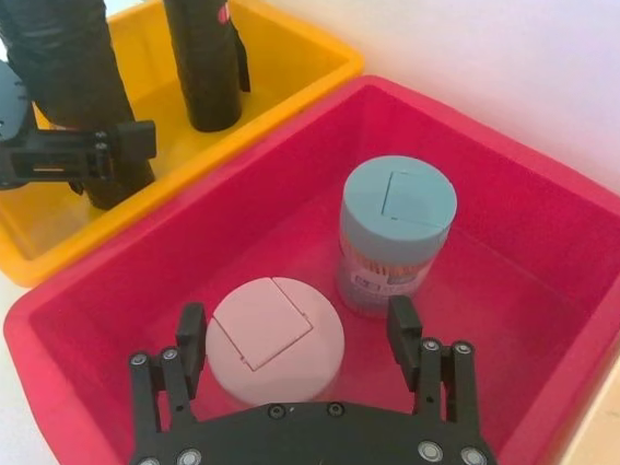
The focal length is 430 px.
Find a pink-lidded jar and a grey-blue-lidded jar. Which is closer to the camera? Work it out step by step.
Pink-lidded jar: at (273, 341), depth: about 14.7 cm
Grey-blue-lidded jar: at (399, 205), depth: about 18.0 cm
Comparison: 14.7 < 18.0
Closer: pink-lidded jar
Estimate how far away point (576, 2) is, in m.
0.203
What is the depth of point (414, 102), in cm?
24.3
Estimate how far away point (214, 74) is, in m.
0.294
